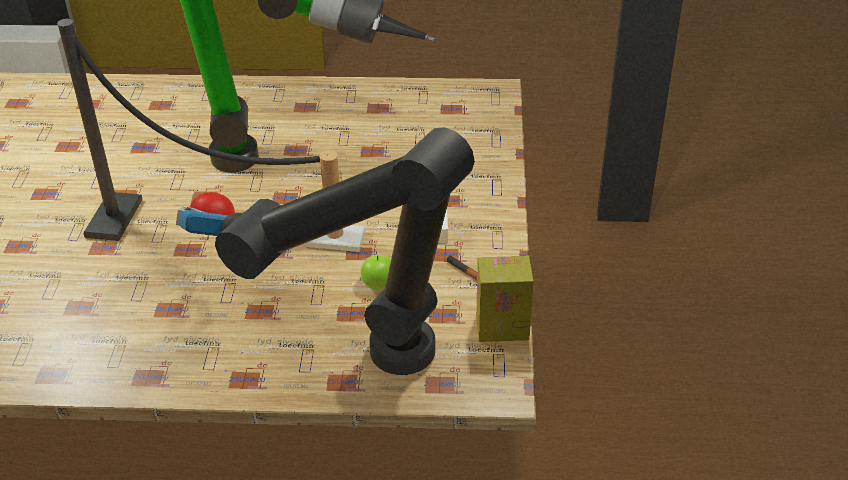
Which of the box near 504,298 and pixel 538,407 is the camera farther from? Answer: Pixel 538,407.
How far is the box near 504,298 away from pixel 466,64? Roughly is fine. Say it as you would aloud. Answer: Two hundred fifty centimetres.
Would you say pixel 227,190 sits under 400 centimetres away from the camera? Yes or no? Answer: Yes.
